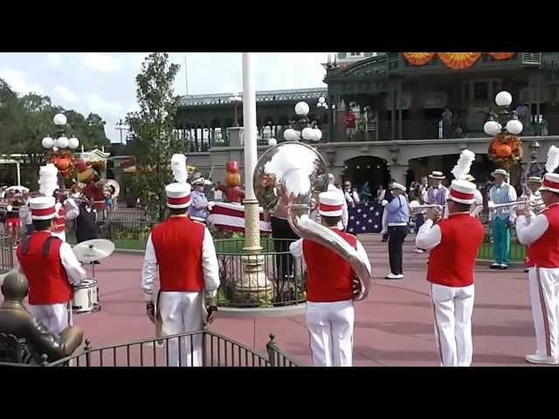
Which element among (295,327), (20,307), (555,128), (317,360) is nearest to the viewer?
(20,307)

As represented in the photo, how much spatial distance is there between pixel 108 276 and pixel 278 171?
6.27 m

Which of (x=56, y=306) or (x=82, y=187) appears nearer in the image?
(x=56, y=306)

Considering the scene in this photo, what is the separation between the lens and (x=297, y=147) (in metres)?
6.58

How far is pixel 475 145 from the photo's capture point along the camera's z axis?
25.1 meters

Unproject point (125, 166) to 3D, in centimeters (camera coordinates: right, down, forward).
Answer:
(-768, -215, 3094)

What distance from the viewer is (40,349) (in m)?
3.99

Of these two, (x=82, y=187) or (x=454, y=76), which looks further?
(x=454, y=76)

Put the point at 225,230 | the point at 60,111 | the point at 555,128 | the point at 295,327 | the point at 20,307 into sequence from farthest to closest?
1. the point at 60,111
2. the point at 555,128
3. the point at 225,230
4. the point at 295,327
5. the point at 20,307

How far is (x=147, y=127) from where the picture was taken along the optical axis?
16.1 metres

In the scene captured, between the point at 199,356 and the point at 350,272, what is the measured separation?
1.47 metres

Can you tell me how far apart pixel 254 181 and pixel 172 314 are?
2307 mm

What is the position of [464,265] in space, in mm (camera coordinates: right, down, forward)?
(1556, 475, 5230)

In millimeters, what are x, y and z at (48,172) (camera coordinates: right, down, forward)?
(-2774, -446, 7457)

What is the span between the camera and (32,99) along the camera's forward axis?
2319 inches

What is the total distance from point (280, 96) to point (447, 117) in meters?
12.5

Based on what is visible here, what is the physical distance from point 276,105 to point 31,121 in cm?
2140

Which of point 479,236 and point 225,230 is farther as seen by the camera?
point 225,230

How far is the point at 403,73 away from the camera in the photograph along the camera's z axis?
27.0 m

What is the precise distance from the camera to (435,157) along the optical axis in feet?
94.1

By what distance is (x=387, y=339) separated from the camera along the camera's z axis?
696 cm

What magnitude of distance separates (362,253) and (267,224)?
26.2 ft

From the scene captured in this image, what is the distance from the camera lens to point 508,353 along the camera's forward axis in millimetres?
6340
